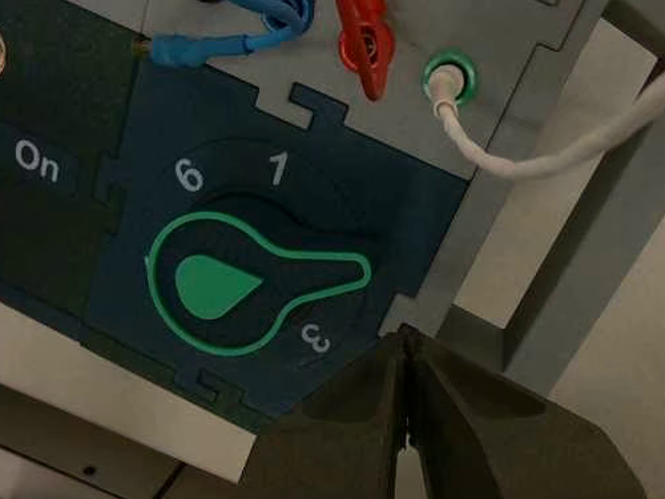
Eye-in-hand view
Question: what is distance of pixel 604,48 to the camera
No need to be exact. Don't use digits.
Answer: Twenty centimetres.

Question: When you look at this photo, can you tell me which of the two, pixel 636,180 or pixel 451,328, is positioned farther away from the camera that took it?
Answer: Pixel 451,328.

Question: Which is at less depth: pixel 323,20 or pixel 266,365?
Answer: Pixel 323,20.

